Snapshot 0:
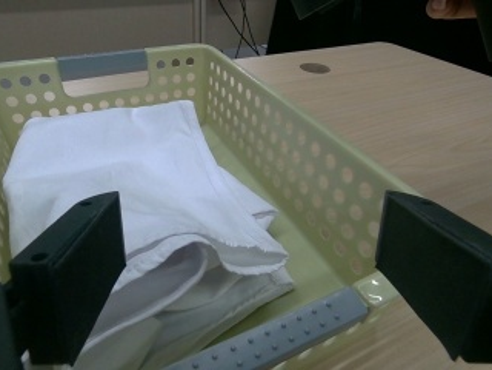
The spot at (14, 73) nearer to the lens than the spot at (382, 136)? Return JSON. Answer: {"answer": true}
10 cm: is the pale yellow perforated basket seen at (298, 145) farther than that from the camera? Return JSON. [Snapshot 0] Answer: {"answer": true}
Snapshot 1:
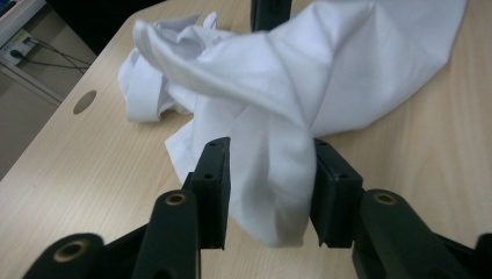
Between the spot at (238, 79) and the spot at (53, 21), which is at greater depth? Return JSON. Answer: {"answer": "spot at (53, 21)"}
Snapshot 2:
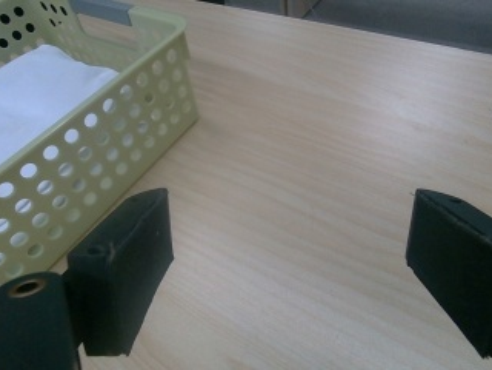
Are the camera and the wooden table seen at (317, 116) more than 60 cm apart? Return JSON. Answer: {"answer": false}
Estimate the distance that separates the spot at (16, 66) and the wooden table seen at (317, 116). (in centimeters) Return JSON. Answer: {"answer_cm": 27.6}
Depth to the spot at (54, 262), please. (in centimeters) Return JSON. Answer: {"answer_cm": 22.7}
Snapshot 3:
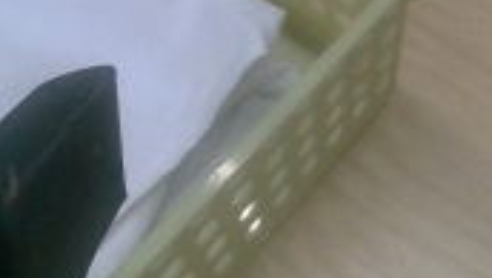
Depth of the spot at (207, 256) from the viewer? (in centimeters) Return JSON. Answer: {"answer_cm": 19.5}
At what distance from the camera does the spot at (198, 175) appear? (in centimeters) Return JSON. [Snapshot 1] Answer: {"answer_cm": 7.7}
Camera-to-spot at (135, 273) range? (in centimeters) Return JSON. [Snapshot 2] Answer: {"answer_cm": 6.5}
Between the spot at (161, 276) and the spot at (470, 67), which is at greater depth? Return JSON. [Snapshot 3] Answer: {"answer": "spot at (470, 67)"}
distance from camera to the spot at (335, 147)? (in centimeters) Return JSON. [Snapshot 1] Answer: {"answer_cm": 17.4}
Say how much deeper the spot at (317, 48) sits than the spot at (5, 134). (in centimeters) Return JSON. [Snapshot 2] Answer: {"answer_cm": 7.9}
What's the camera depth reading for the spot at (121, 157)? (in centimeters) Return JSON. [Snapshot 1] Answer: {"answer_cm": 27.7}
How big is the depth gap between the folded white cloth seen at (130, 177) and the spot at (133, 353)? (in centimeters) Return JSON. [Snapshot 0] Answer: {"answer_cm": 7.5}
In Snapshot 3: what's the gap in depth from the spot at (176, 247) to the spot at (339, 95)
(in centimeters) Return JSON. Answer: {"answer_cm": 3.4}
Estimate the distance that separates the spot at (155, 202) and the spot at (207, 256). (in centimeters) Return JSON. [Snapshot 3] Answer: {"answer_cm": 4.3}
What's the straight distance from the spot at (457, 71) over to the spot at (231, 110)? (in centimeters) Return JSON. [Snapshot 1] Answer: {"answer_cm": 15.8}
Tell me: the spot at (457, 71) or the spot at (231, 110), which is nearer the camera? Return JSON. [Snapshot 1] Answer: {"answer": "spot at (231, 110)"}
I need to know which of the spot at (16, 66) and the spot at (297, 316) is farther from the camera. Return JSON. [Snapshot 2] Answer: {"answer": "spot at (16, 66)"}
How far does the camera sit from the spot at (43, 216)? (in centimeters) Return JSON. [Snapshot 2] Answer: {"answer_cm": 20.9}
